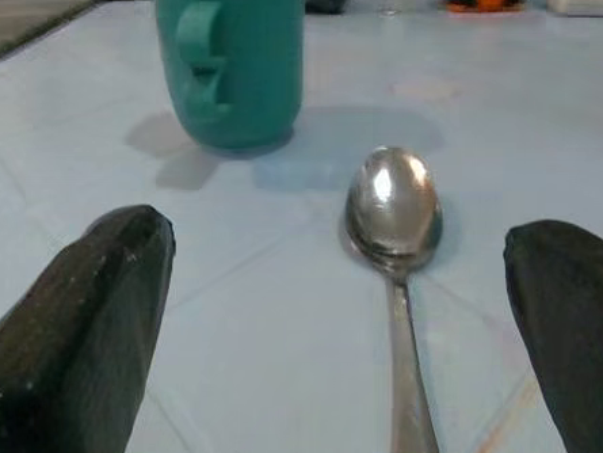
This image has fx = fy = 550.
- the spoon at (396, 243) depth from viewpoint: 8.6 inches
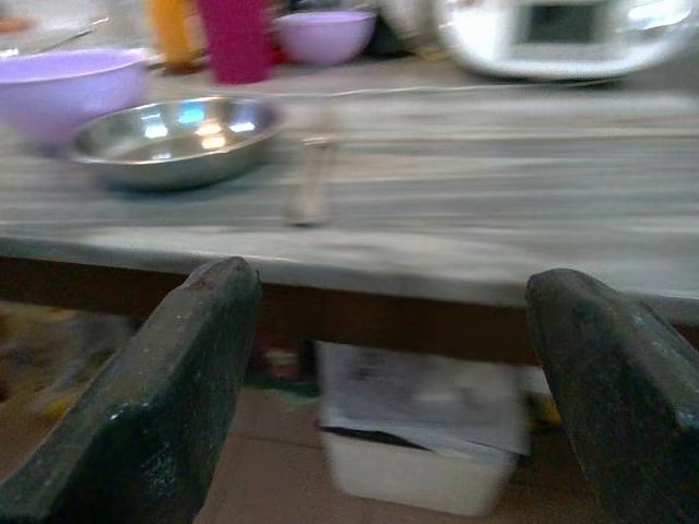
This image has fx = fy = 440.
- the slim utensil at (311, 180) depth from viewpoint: 12.2 inches
